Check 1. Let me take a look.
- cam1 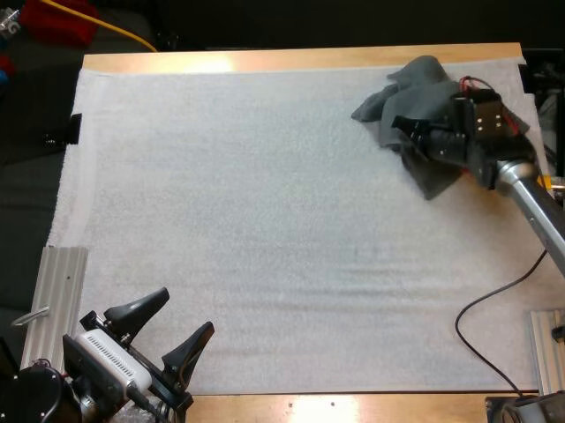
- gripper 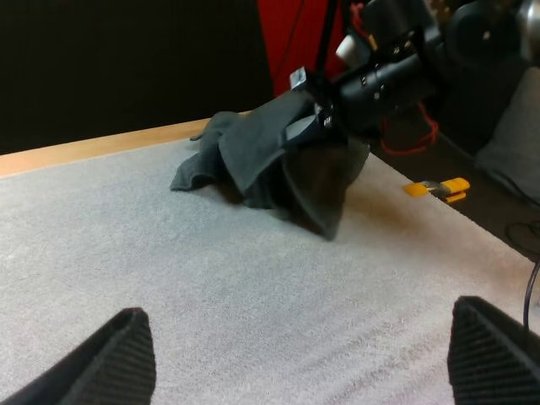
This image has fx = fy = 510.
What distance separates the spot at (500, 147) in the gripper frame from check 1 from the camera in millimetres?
1411 millimeters or so.
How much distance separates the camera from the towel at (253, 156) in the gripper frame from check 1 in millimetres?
Estimated at 687 millimeters.
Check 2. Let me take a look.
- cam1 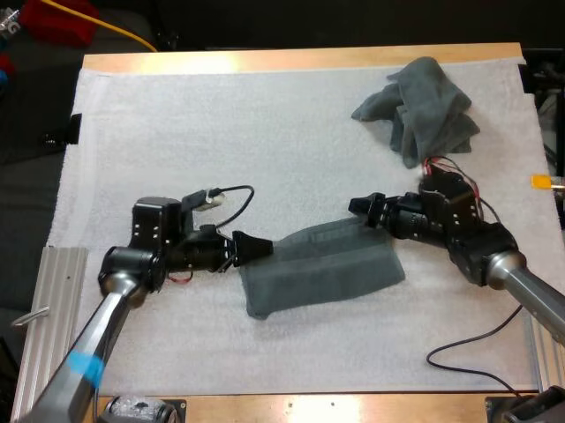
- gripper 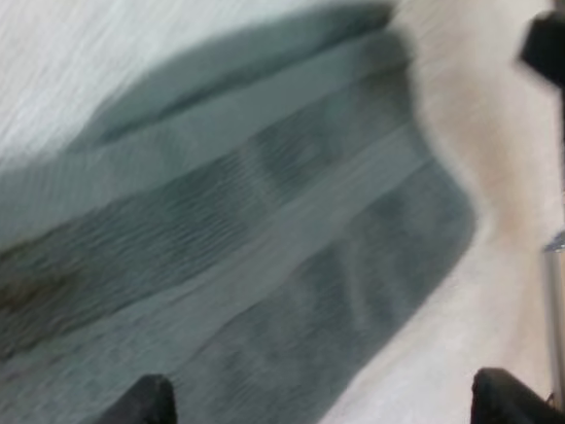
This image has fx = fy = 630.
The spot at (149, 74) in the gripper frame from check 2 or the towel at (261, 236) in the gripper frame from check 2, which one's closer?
Looks like the spot at (149, 74) in the gripper frame from check 2.
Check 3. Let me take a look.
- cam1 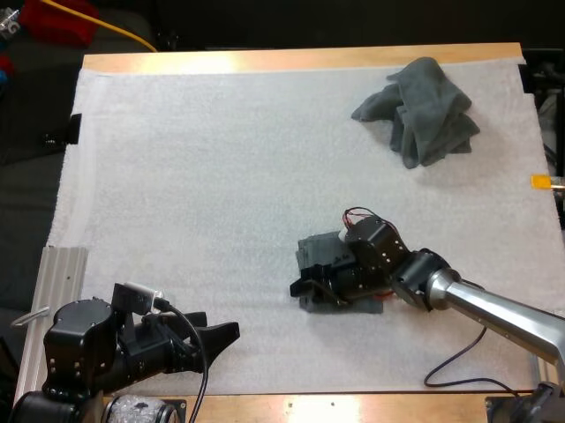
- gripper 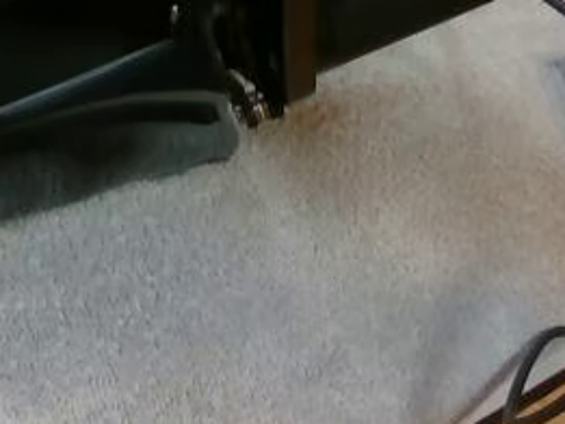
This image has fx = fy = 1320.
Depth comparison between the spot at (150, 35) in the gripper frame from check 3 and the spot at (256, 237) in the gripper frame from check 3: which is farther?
It's the spot at (256, 237) in the gripper frame from check 3.
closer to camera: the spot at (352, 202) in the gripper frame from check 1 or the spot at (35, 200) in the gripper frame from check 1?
I'd say the spot at (35, 200) in the gripper frame from check 1.
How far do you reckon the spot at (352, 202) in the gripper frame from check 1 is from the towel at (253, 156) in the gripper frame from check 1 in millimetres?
Approximately 176 millimeters.
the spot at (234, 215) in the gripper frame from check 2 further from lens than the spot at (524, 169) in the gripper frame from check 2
No
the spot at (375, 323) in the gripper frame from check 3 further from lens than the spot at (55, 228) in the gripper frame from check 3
Yes
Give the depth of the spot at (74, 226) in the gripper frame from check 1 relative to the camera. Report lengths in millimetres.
Roughly 634 millimeters from the viewpoint.
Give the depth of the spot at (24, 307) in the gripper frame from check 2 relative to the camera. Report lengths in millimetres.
Approximately 172 millimeters.
